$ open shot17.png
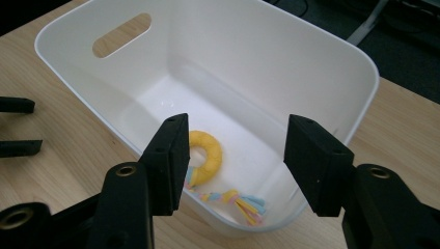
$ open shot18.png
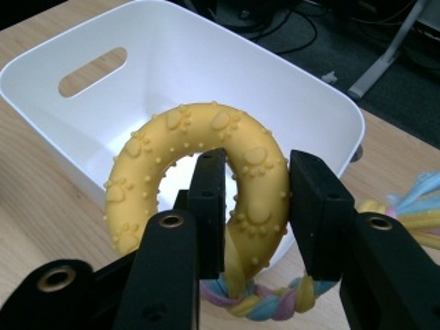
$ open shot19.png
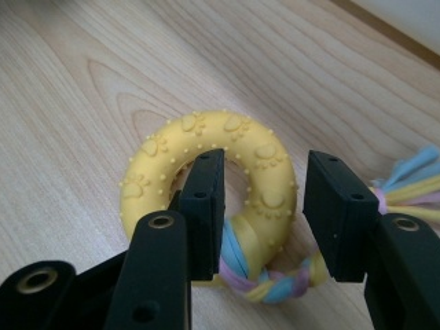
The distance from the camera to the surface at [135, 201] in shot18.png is 4.0 inches.
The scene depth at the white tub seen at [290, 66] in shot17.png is 9.7 inches.
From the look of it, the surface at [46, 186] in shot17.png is 10.8 inches from the camera.
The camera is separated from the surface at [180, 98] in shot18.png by 15.4 inches.
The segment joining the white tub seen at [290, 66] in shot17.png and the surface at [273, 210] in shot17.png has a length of 6.3 inches.
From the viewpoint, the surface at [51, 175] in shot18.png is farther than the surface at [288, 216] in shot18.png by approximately 10.3 inches.
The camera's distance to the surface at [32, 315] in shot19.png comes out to 2.0 inches.
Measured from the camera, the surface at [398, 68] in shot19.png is 5.4 inches away.
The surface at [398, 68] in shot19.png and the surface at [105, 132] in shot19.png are 5.7 inches apart.
